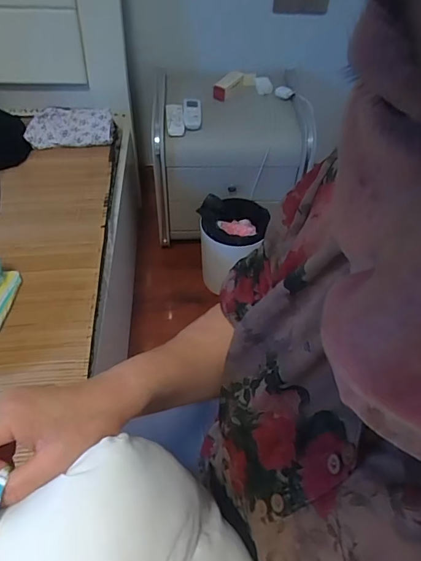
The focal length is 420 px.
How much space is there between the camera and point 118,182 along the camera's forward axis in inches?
46.84

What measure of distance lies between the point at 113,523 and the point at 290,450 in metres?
0.14

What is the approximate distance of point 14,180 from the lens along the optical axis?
1127 millimetres

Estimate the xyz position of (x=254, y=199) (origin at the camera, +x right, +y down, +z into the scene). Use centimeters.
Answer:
(14.2, -26.3, 135.0)

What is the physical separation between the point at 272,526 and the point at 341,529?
0.07m

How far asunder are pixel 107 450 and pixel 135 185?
1.44 metres

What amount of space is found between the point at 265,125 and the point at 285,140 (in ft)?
0.26

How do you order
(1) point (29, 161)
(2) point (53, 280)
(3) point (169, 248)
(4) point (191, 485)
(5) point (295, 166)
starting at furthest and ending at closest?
1. (3) point (169, 248)
2. (5) point (295, 166)
3. (1) point (29, 161)
4. (2) point (53, 280)
5. (4) point (191, 485)

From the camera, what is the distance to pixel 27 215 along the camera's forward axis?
3.425 ft

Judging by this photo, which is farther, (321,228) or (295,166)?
(295,166)

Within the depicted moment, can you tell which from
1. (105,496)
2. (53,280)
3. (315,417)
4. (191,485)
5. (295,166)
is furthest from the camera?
(295,166)

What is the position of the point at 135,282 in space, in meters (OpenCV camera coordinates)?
(-0.256, 0.005, 1.425)

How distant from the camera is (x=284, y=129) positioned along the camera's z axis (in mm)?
1319

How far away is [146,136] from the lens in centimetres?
174.2

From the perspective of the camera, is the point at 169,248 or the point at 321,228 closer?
the point at 321,228

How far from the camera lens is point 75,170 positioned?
3.763 ft

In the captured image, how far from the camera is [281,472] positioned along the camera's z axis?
0.32 meters

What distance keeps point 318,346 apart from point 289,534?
144mm

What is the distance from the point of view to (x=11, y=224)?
1018 millimetres

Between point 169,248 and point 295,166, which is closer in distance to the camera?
point 295,166

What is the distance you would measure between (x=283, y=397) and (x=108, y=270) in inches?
29.32

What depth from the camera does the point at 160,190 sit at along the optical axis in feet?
4.41

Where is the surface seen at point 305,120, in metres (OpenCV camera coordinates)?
(0.296, -0.499, 1.304)
